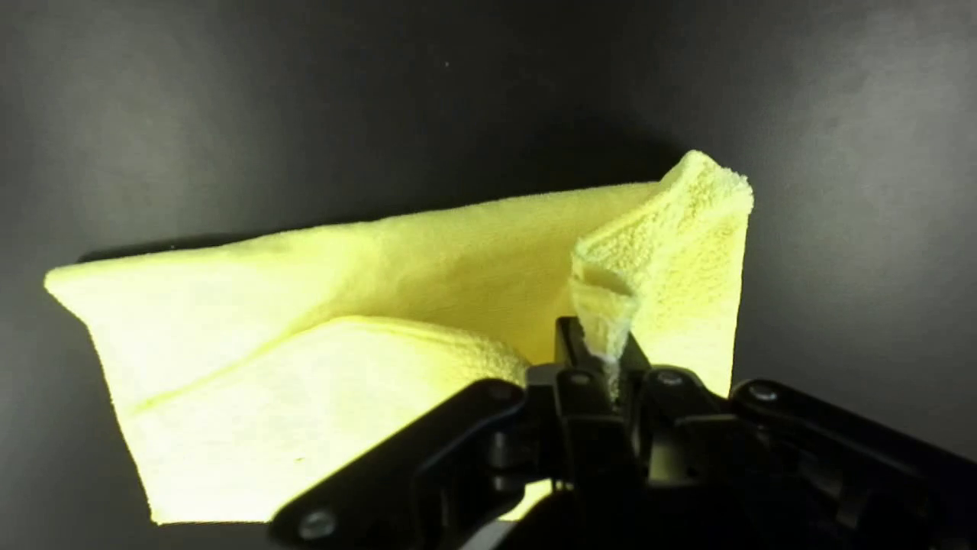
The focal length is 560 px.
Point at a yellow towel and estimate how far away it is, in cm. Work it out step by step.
Position in the image: (283, 341)
Edge pixels: (112, 403), (739, 288)
Size in pixels = sqrt((739 - 112)^2 + (403 - 288)^2) = 637 px
Real size: about 31.3 cm
Depth = focal length * real size / size in pixels = 560 * 31.3 / 637 = 27.5 cm
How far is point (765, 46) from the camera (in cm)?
21.2
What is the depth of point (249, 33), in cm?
22.6
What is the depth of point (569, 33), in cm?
21.5
